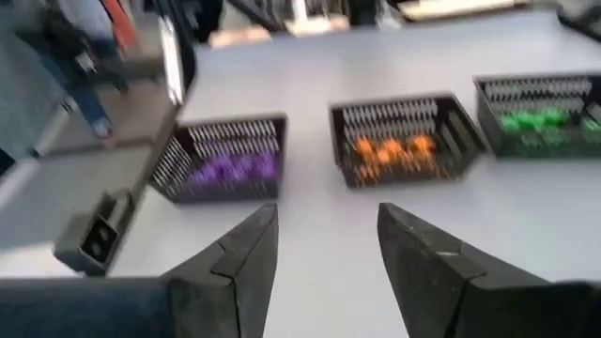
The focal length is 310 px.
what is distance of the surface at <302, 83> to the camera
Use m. ~0.545 m.
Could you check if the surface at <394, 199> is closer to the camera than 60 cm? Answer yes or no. Yes.
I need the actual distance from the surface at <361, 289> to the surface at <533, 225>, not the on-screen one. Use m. ~0.184 m.
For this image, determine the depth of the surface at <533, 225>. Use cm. ~29.7 cm.
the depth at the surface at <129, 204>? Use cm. ~38.7 cm.
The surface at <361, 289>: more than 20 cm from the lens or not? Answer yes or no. Yes.
